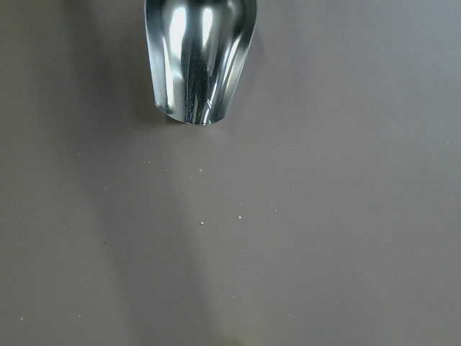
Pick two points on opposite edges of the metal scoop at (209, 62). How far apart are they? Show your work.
Actual size: about 8.5 cm
Endpoints: (150, 62), (243, 62)
Size in pixels = 243 - 150 = 93 px
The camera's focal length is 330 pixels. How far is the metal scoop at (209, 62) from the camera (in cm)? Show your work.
Depth = focal length * actual size / size in pixels = 330 * 8.5 / 93 = 30.2 cm
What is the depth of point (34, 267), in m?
0.359
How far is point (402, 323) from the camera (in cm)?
35.8
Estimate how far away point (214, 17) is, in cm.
30.2
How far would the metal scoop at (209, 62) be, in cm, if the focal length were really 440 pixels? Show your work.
Depth = focal length * actual size / size in pixels = 440 * 8.5 / 93 = 40.2 cm
